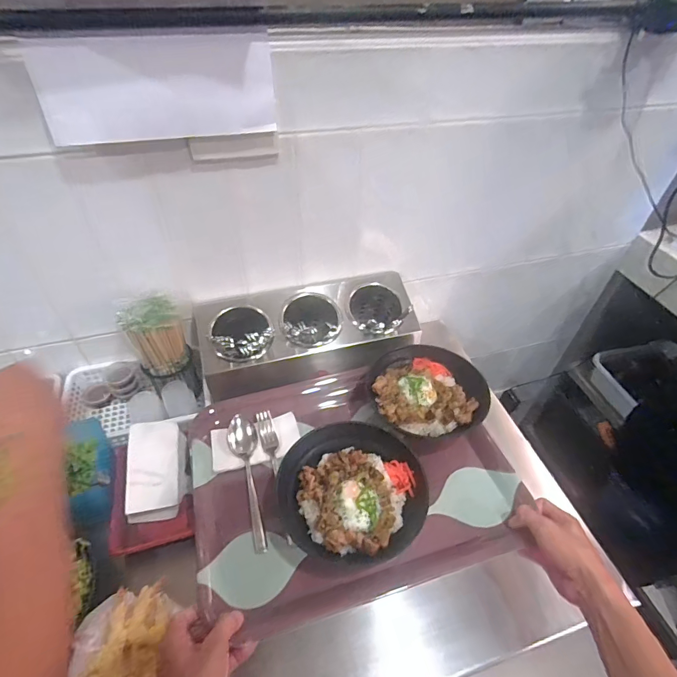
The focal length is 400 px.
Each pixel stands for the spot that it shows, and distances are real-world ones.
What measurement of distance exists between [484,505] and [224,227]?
1.865ft

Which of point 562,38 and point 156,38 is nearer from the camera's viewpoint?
point 156,38

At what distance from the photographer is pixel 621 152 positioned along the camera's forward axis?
688 millimetres

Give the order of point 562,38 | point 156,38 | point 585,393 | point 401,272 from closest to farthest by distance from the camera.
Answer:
1. point 156,38
2. point 562,38
3. point 401,272
4. point 585,393

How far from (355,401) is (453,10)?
55.5 cm

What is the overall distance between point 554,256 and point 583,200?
16.4 centimetres

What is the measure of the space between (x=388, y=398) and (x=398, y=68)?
0.475 meters

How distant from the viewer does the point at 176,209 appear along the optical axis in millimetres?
599

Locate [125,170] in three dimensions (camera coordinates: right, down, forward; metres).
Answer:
(-0.290, -0.229, 0.546)

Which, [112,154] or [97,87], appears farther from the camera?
[112,154]

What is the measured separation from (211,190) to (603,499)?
4.794 ft

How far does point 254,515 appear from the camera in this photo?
527 millimetres

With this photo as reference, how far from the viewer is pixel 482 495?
0.558 m

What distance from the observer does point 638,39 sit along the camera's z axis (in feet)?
1.914

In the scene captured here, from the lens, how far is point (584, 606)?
1.387 ft

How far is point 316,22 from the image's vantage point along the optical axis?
50.4cm

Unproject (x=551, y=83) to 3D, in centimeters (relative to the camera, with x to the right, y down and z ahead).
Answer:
(34.2, -40.9, 64.1)

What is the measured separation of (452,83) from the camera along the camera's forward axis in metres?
0.602

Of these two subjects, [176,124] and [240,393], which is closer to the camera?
[176,124]

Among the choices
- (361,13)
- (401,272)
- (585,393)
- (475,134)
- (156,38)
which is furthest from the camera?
(585,393)

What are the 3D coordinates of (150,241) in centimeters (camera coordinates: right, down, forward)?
(-29.6, -15.3, 63.0)

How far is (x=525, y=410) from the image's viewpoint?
1.455 m

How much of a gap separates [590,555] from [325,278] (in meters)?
0.566
